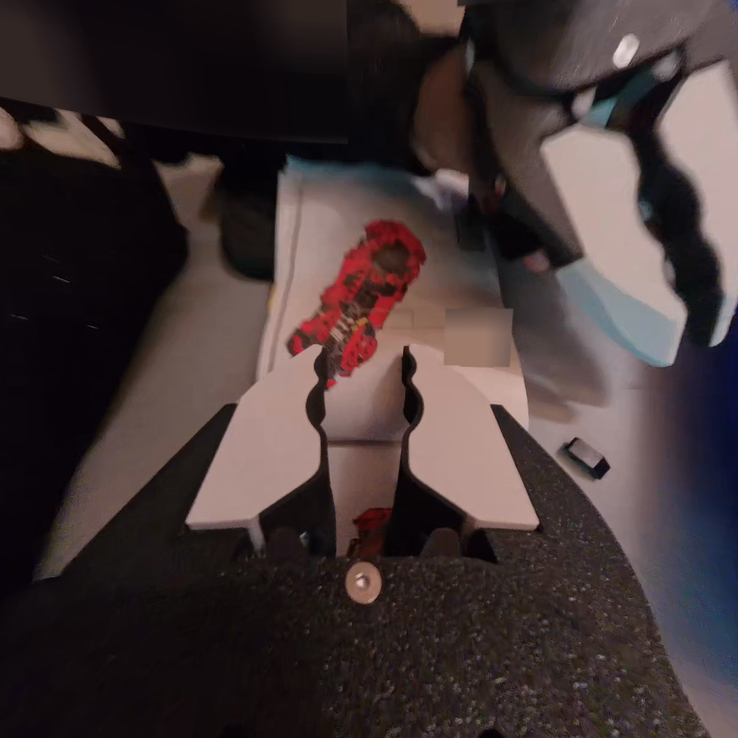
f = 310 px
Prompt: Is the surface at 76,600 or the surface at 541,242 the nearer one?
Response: The surface at 541,242.

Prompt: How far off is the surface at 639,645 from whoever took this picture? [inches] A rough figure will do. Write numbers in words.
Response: Two inches.

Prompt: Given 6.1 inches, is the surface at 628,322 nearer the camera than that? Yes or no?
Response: Yes.

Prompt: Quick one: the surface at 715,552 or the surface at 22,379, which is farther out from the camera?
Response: The surface at 22,379.

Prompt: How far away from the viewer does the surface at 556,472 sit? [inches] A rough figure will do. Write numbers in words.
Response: Three inches.

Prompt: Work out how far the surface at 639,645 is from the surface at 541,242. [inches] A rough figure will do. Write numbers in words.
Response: Four inches.

